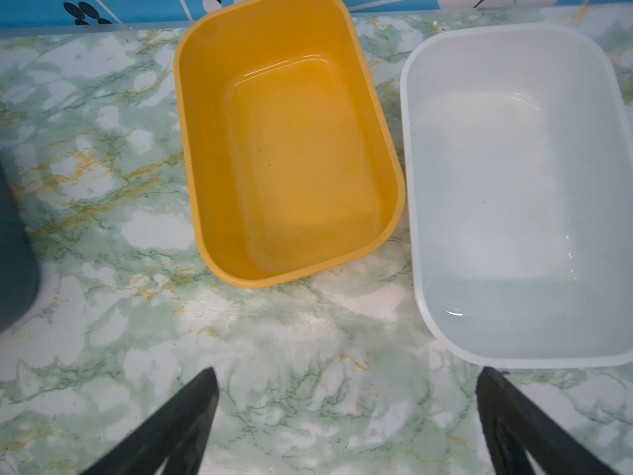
If the glossy orange-yellow plastic tub at (297, 180) stays put, which way does the white tub at (542, 279) go to reach it, right or left? Answer: left
If the gripper moves 500 millimetres straight forward, do its fingertips overshoot the position level with the glossy orange-yellow plastic tub at (297, 180)? True or false? Answer: true
In the direction the gripper is pointing, would moving 60 millimetres leave the fingertips short of the white tub at (542, 279)? True or false? Answer: true
quick one: in the image, would the glossy orange-yellow plastic tub at (297, 180) go down or up to get to the white tub at (542, 279)? Answer: down
